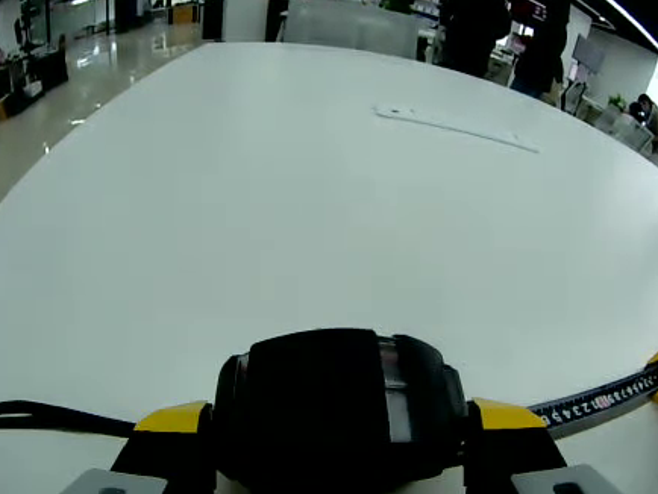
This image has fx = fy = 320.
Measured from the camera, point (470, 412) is 9cm away.
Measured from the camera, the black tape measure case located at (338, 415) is 7cm away.
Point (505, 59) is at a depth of 289cm.
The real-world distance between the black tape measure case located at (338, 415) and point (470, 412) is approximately 5cm.
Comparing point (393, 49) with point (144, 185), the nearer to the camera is point (144, 185).
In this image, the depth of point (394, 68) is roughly 69cm.
